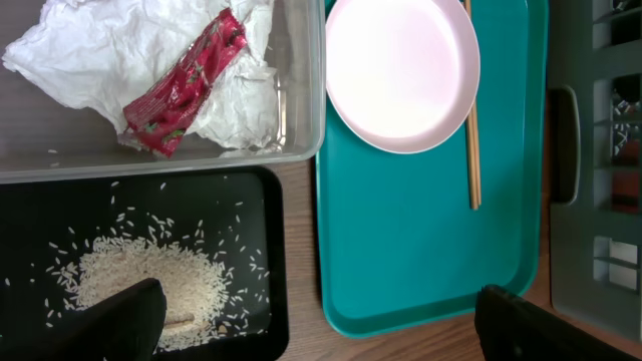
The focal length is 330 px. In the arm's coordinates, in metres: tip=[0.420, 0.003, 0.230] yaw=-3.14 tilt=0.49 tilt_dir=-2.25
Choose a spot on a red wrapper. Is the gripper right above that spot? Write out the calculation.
Red wrapper: pixel (162, 113)
Going straight down, the gripper lands at: (244, 197)
Error right in the picture ≈ -0.064 m
Error up in the picture ≈ 0.070 m
Picture right, in the arm's axes = (cos(yaw), sin(yaw)) = (cos(-3.14), sin(-3.14)) = (-1.000, -0.002)
Picture up, in the arm's axes = (-sin(yaw), cos(yaw)) = (0.002, -1.000)
Move = error right * picture right + error up * picture up = -0.064 * (-1.000, -0.002) + 0.070 * (0.002, -1.000) = (0.064, -0.070) m
Goal = tip + move = (0.420, 0.003) + (0.064, -0.070) = (0.484, -0.067) m
Distance to move = sqrt(0.064^2 + (-0.070)^2) = 0.095 m
Lined up (within 0.02 m)? 0.095 >= 0.02, so no
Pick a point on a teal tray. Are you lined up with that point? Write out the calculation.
Teal tray: pixel (413, 251)
Going straight down, the gripper lands at: (244, 197)
Error right in the picture ≈ 0.196 m
Error up in the picture ≈ -0.070 m
Picture right, in the arm's axes = (cos(yaw), sin(yaw)) = (cos(-3.14), sin(-3.14)) = (-1.000, -0.002)
Picture up, in the arm's axes = (-sin(yaw), cos(yaw)) = (0.002, -1.000)
Move = error right * picture right + error up * picture up = 0.196 * (-1.000, -0.002) + (-0.070) * (0.002, -1.000) = (-0.196, 0.070) m
Goal = tip + move = (0.420, 0.003) + (-0.196, 0.070) = (0.224, 0.073) m
Distance to move = sqrt((-0.196)^2 + 0.070^2) = 0.208 m
Lined up (within 0.02 m)? 0.208 >= 0.02, so no
